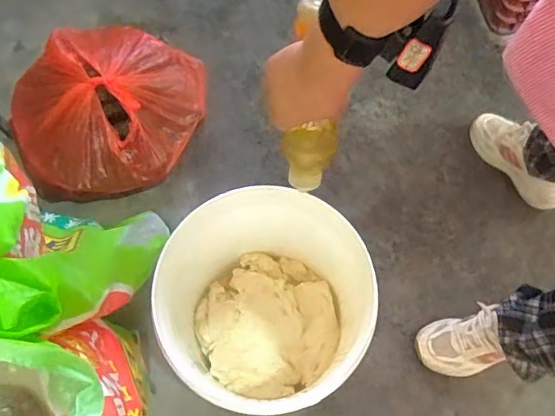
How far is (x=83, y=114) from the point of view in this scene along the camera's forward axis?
3.195 feet

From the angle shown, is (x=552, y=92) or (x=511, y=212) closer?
(x=552, y=92)

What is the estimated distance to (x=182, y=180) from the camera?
112.4 cm

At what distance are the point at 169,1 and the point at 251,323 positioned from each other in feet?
2.826

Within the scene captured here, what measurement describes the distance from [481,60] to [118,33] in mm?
870

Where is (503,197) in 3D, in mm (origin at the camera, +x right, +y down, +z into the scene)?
(504, -24, 1155)

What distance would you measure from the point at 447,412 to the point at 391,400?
0.344 ft

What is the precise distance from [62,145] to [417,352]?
0.792m

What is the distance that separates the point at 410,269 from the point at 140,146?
60.5cm

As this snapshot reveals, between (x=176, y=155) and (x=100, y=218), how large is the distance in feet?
0.704

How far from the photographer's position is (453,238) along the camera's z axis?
3.652ft

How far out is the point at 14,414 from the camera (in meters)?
0.590

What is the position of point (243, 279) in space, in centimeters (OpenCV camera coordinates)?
(-6.5, 13.7, 97.9)

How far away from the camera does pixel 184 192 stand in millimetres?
1112

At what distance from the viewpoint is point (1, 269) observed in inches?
19.69

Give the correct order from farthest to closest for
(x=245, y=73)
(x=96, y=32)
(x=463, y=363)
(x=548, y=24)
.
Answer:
(x=245, y=73), (x=96, y=32), (x=463, y=363), (x=548, y=24)

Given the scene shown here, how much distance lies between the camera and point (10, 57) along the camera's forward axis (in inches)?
47.78

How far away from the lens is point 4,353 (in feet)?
1.320

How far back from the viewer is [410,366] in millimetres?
1011

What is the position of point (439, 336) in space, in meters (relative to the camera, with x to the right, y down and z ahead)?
(0.303, 0.242, 0.968)

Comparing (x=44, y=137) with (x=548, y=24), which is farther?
(x=44, y=137)

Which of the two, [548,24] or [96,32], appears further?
[96,32]

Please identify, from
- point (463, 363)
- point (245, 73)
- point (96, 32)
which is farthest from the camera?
point (245, 73)
